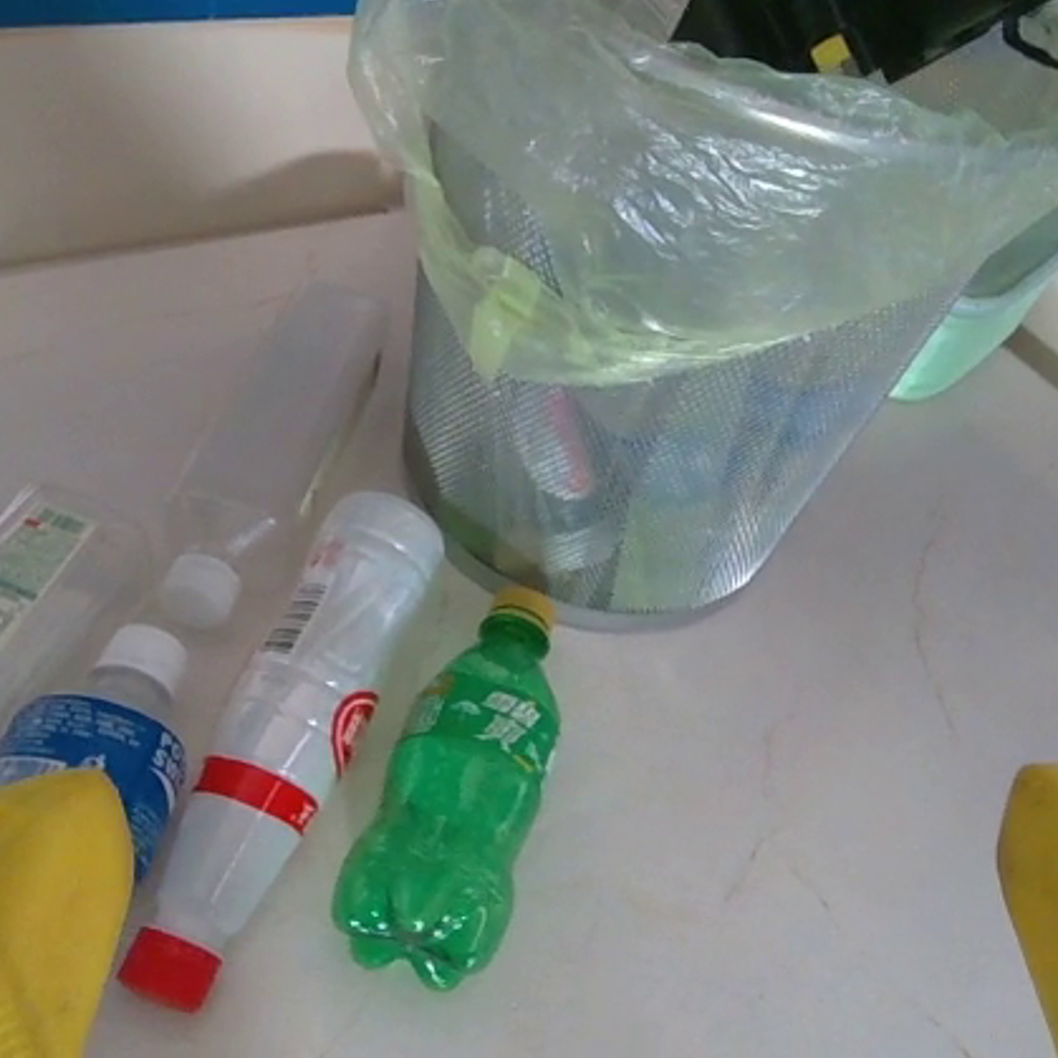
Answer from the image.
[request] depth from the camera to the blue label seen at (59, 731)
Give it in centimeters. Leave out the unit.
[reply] 33.1
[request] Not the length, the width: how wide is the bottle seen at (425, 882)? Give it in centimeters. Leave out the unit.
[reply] 5.6
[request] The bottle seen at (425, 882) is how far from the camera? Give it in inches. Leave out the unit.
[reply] 13.2
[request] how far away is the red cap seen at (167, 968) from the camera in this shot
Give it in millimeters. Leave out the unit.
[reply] 320
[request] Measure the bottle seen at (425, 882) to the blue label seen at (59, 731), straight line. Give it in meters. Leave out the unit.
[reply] 0.133
